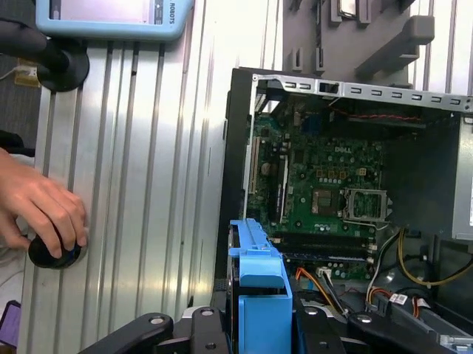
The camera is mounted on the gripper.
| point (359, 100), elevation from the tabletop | 0.17m |
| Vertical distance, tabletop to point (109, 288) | 0.00m |
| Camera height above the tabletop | 0.47m |
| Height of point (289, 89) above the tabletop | 0.18m |
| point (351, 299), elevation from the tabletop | 0.02m |
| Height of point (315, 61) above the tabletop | 0.03m |
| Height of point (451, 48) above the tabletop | 0.00m |
